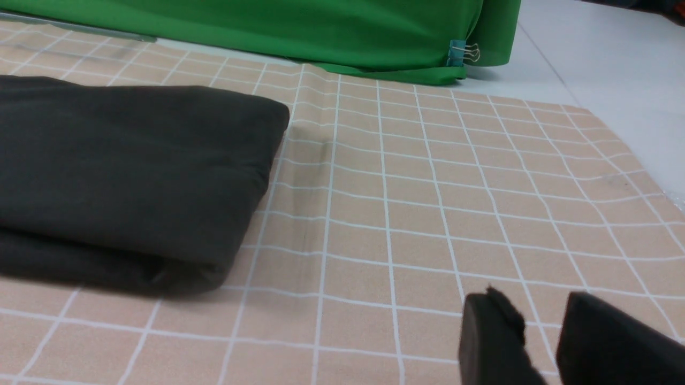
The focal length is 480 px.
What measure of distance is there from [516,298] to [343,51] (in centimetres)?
42.7

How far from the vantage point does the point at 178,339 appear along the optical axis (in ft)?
0.873

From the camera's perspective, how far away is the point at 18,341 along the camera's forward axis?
25.5 centimetres

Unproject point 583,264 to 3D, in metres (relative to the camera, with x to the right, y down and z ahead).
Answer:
(0.175, 0.048, 0.370)

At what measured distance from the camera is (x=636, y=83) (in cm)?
76.2

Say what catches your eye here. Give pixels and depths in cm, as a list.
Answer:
- shirt [123,165]: 31.6 cm

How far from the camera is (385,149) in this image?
489mm

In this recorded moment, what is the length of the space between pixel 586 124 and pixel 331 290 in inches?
17.21

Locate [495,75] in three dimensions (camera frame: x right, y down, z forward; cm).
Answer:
(21.4, -19.0, 73.0)

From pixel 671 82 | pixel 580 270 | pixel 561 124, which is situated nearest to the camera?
pixel 580 270

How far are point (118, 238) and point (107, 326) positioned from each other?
5.1 cm

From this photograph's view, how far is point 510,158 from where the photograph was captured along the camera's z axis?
0.502 meters

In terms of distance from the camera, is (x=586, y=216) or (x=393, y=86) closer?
(x=586, y=216)

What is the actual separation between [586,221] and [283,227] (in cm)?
25.8

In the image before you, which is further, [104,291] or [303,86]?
[303,86]

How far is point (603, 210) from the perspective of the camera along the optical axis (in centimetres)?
43.5

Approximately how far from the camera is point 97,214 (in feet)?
0.914

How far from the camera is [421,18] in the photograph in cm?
61.8
